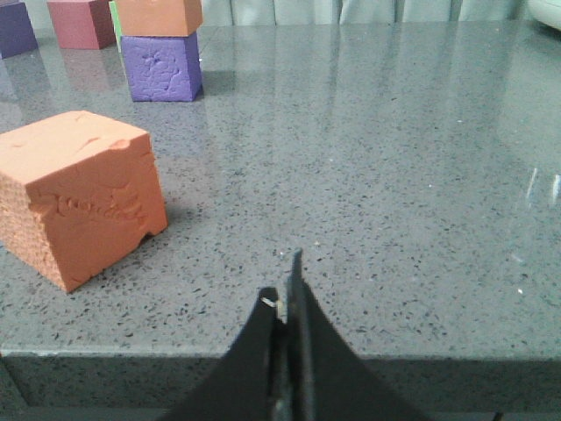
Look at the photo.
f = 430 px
The range from the camera to the orange cube at (79, 194) is 19.4 centimetres.
The distance from the orange cube at (79, 194) to the point at (164, 46) is 23.8 centimetres.
The point at (15, 368) has a depth from the camera of 18.0 centimetres.
